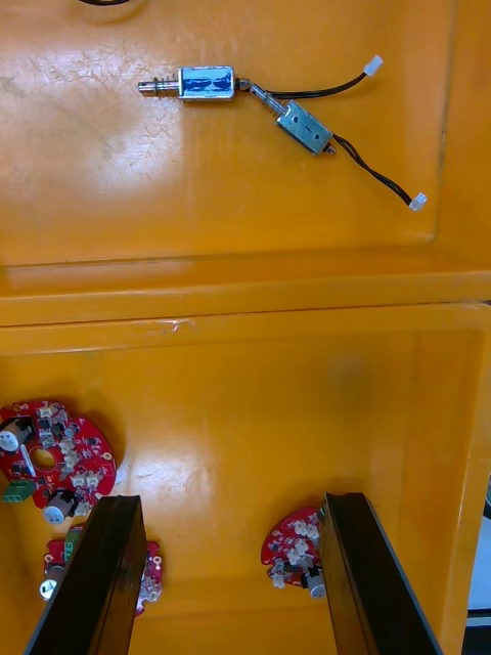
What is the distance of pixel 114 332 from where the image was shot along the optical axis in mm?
197

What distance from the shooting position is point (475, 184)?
0.722ft

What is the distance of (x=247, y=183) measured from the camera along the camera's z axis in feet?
0.791

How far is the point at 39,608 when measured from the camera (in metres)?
0.330

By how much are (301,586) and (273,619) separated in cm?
4.1

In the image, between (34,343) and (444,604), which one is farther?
(444,604)

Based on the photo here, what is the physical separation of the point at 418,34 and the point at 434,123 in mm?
48

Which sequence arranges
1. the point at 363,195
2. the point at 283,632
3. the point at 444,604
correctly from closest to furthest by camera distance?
the point at 363,195
the point at 444,604
the point at 283,632

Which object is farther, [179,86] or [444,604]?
[444,604]

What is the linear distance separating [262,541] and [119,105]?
326 mm

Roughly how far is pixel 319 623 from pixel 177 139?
1.285 ft

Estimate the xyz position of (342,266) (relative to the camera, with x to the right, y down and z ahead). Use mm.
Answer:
(57, -27, 215)

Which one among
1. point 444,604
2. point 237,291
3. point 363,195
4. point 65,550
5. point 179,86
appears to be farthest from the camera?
point 65,550

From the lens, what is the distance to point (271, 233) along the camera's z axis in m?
0.250

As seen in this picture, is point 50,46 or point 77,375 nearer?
point 50,46

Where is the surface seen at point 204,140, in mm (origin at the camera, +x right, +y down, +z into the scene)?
(-19, -103, 233)

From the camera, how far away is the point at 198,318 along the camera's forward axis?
0.197 metres

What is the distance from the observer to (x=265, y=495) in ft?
1.006

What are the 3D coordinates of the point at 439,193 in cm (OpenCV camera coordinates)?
(12.6, -7.7, 24.7)

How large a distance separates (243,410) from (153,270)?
0.396 ft

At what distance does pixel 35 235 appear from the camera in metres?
0.245

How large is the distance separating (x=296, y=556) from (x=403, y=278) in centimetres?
23.4

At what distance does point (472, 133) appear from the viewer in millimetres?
219
